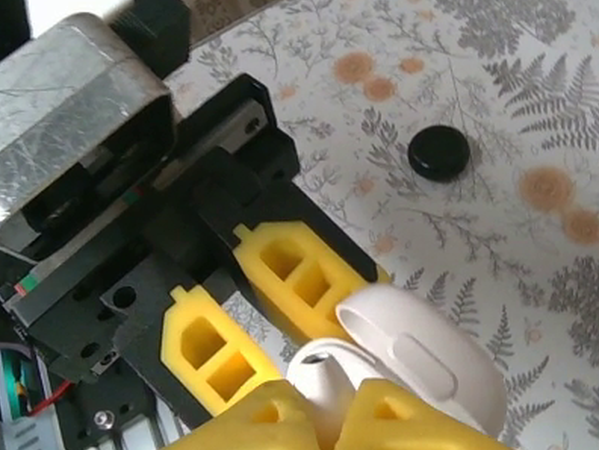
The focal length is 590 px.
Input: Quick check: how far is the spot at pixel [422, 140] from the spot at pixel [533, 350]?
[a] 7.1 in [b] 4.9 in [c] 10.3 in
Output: a
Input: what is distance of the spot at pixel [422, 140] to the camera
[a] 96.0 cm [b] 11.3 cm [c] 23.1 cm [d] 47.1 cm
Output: d
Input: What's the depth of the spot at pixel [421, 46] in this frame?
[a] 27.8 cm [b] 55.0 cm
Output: b
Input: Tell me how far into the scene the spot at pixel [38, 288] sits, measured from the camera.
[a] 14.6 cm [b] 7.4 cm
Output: a
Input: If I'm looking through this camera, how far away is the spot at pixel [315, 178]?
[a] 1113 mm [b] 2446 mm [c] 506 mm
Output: c
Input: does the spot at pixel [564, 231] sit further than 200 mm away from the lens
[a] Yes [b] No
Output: a
